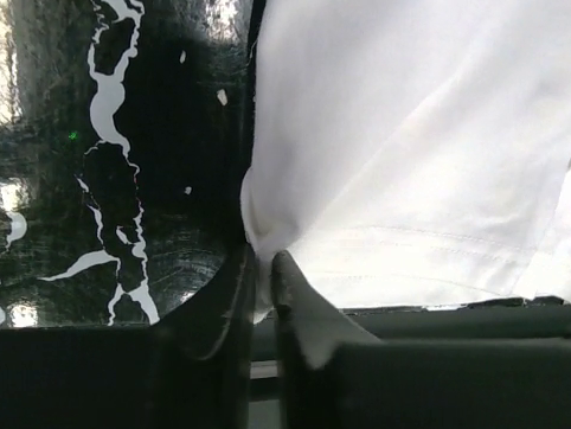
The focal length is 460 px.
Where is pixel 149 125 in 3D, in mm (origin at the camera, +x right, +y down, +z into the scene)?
(-38, -25, 126)

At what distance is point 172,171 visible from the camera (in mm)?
135

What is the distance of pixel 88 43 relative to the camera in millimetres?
112

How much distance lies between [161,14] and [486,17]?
0.308 feet

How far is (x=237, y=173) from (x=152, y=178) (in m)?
0.03

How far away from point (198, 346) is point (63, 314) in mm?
94

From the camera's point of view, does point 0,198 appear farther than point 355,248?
No

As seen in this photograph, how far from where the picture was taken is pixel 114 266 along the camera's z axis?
0.473 feet

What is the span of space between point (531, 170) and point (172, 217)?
129 mm

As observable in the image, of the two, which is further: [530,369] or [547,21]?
[547,21]

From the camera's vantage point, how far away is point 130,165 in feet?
0.43

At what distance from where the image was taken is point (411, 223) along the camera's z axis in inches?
6.56

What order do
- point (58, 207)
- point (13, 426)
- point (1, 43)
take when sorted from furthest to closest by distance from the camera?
point (58, 207) → point (1, 43) → point (13, 426)

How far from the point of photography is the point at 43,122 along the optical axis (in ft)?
0.39

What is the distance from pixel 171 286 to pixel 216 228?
0.03 metres

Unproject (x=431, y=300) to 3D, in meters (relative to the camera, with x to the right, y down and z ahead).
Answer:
(0.059, 0.035, 0.191)

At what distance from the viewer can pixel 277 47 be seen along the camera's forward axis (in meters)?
0.13

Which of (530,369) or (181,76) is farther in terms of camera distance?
(181,76)

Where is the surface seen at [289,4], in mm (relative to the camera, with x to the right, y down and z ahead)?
(1, -56, 121)

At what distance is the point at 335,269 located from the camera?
168mm

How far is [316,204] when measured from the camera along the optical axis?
151 millimetres

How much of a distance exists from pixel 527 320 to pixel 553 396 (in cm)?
22.2

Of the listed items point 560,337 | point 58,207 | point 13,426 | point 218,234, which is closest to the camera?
point 13,426
